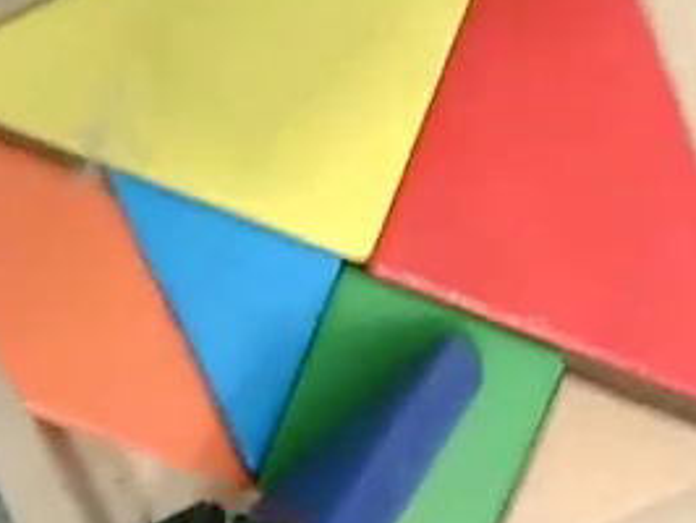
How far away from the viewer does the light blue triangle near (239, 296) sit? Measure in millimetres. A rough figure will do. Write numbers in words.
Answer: one hundred sixty-six millimetres
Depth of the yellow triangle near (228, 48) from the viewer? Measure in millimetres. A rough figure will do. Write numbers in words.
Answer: one hundred sixty-one millimetres
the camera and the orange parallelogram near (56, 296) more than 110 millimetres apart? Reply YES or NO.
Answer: YES
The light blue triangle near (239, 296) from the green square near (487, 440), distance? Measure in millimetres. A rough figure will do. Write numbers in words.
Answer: forty-two millimetres
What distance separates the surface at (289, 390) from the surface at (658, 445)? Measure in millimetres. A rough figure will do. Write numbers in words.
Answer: fifty-five millimetres
